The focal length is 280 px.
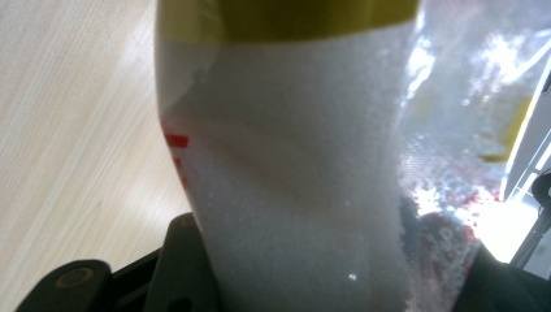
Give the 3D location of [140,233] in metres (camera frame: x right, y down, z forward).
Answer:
(-0.189, 0.110, 0.397)

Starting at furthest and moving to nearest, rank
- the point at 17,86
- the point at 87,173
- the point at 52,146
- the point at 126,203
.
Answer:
the point at 126,203
the point at 87,173
the point at 52,146
the point at 17,86

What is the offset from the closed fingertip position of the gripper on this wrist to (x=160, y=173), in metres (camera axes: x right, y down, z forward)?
(-0.164, 0.017, 0.269)

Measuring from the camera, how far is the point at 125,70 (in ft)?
0.754

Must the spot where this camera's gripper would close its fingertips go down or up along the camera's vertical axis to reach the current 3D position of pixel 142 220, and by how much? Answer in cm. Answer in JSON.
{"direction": "down", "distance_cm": 8.4}

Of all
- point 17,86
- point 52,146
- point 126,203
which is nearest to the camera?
point 17,86

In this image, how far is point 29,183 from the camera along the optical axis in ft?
0.655

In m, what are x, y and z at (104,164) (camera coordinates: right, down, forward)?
(-0.160, 0.008, 0.264)

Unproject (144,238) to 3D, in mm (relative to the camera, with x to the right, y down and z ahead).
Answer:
(-187, 119, 405)

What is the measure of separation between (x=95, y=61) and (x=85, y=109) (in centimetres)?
3.8

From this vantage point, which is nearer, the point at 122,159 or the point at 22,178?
the point at 22,178

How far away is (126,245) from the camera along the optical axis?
37.8cm

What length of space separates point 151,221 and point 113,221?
0.282 ft

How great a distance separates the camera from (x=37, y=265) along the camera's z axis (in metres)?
0.249

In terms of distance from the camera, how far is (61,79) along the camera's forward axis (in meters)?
0.182

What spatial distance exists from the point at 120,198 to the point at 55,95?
0.165m

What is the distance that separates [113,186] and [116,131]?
0.073 meters

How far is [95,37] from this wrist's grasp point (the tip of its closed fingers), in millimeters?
174

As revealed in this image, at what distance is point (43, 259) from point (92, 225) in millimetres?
50

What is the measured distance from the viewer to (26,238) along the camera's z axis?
0.734ft

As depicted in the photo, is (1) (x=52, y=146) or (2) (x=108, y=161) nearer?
(1) (x=52, y=146)

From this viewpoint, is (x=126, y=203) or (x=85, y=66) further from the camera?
(x=126, y=203)

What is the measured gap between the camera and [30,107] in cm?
17.2

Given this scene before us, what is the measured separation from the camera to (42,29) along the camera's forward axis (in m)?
0.157

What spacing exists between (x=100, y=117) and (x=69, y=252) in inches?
6.04

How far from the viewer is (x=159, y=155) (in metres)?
0.354
